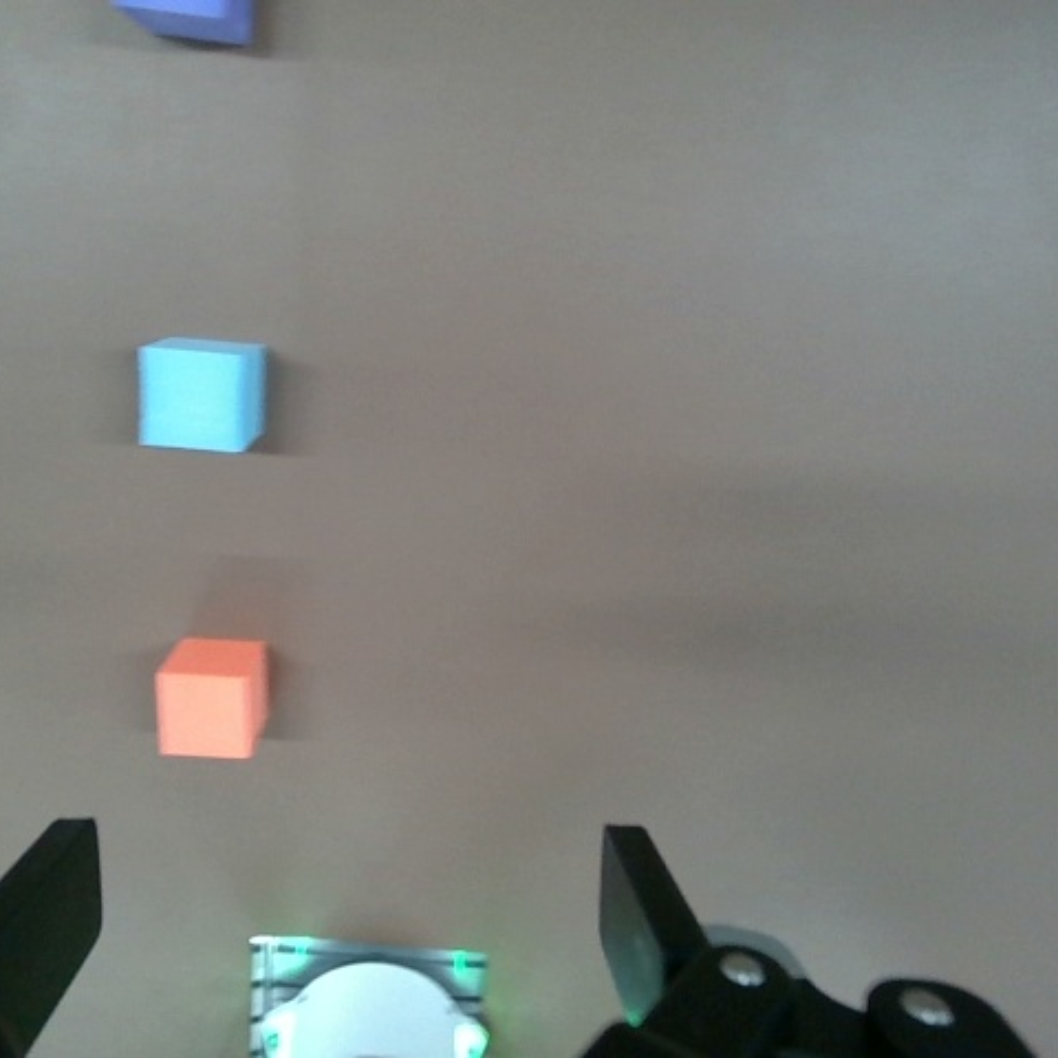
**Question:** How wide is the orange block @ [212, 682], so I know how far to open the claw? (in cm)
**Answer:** 7.4 centimeters.

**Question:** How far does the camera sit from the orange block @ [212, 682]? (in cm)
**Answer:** 57.4 centimeters.

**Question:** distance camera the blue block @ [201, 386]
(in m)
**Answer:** 0.508 meters.

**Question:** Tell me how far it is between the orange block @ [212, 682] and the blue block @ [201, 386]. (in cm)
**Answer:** 19.9 centimeters.

